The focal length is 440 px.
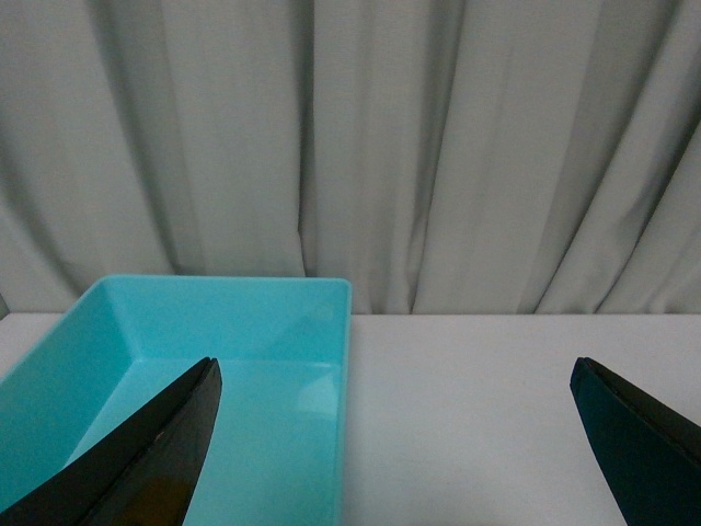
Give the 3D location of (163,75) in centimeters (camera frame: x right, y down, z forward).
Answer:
(-16.4, -17.1, 38.1)

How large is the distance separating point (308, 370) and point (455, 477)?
173 mm

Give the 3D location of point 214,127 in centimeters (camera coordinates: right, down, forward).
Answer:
(-12.2, -12.7, 39.0)

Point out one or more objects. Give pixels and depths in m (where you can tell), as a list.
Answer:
- turquoise bin (220, 283)
- white bench (493, 416): 0.407 m

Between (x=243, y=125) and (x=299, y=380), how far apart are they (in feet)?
0.815

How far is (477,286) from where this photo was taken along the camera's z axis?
50.6 centimetres

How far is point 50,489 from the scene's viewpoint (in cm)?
6.2

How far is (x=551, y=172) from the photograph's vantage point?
0.412 m

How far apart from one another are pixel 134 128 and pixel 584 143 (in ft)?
1.379

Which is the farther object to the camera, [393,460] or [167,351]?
[167,351]

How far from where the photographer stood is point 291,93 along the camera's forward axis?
37.2 cm

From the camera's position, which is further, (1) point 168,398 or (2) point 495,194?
(2) point 495,194

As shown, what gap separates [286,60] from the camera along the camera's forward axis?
1.174 feet

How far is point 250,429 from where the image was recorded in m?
0.391

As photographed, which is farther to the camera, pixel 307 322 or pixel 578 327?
pixel 578 327

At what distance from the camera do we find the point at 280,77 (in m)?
0.364

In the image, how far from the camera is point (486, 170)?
0.410m

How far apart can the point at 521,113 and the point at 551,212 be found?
4.74 inches
